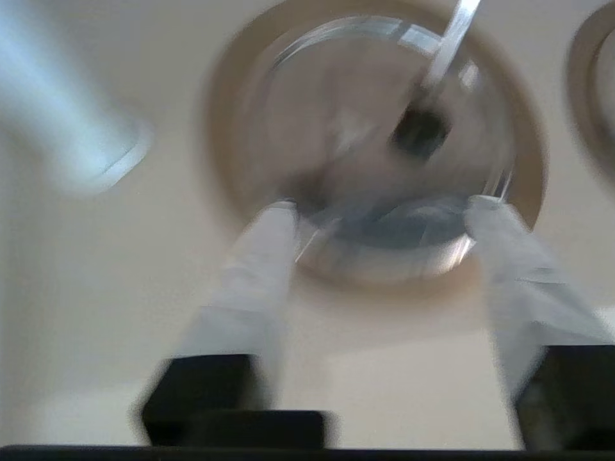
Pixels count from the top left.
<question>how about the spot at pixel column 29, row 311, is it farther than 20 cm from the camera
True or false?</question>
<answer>true</answer>
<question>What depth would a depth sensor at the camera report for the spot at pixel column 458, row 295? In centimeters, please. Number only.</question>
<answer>33.0</answer>
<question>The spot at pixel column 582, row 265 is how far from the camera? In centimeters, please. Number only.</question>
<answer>34.8</answer>
